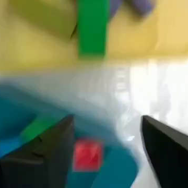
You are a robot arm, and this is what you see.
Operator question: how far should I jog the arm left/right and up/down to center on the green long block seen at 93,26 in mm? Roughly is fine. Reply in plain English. Aligning the claw with the green long block seen at 93,26 in the gripper's own frame takes 10 millimeters left and 60 millimeters up.
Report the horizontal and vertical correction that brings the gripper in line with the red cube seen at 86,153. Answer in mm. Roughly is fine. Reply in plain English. For a straight-on approach to the red cube seen at 86,153, shift the end effector 18 millimeters left and 71 millimeters down.
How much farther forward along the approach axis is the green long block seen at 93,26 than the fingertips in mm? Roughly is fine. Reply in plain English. Only counting the approach direction, the green long block seen at 93,26 is forward of the fingertip plane by 91 millimeters.
